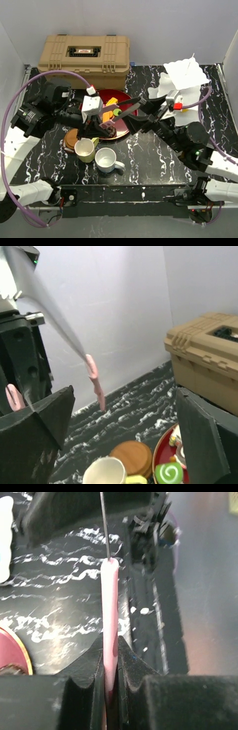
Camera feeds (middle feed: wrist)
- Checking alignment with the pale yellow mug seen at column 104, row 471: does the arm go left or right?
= left
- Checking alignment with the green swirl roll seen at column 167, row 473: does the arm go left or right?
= right
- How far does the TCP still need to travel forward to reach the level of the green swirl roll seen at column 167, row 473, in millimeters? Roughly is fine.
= 36
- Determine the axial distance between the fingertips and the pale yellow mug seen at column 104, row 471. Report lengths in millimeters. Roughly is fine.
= 31
